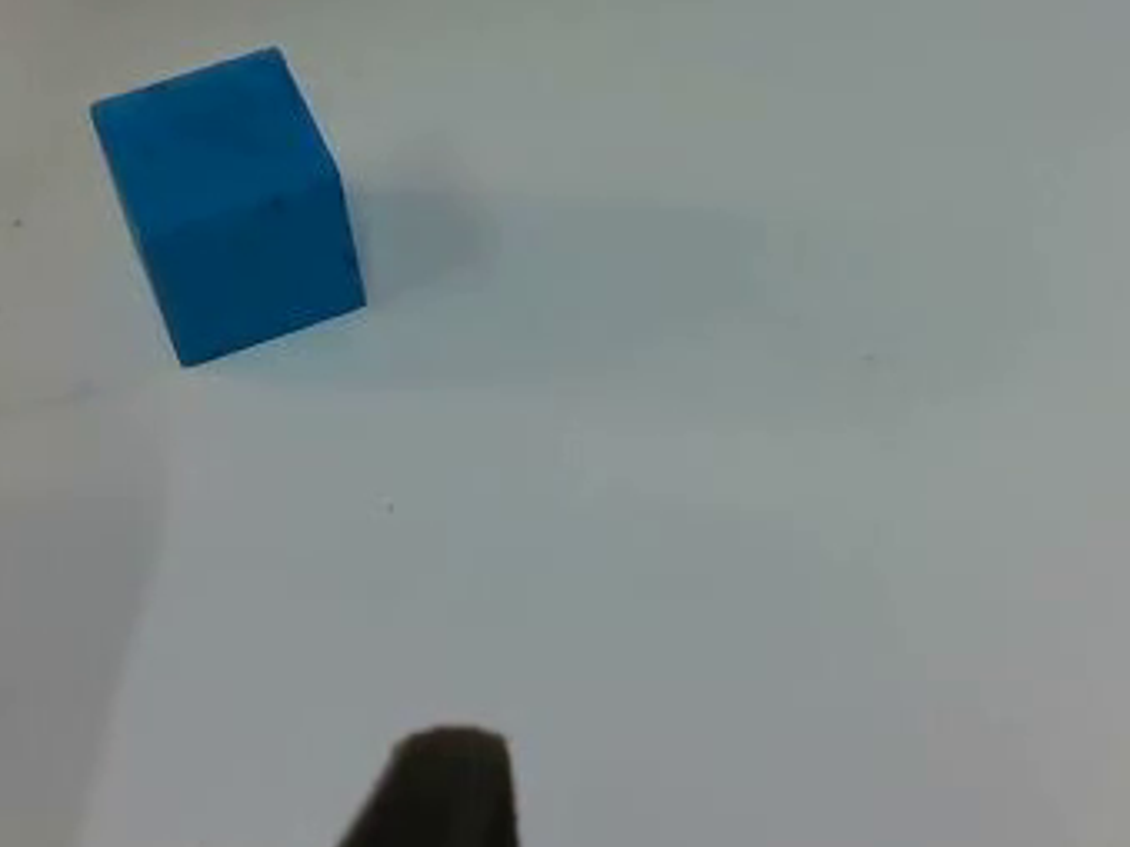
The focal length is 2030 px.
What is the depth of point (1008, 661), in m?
0.440
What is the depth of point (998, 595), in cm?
45.1
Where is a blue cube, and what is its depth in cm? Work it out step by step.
Position in the image: (225, 171)
Edge pixels: (191, 74), (279, 336)
Size in the image = √((279 − 191)² + (336 − 74)²) = 276 px
Actual size ≈ 6.8 cm
Depth = focal length × actual size / size in the image = 2030 × 6.8 / 276 = 50.0 cm
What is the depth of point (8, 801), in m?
0.429
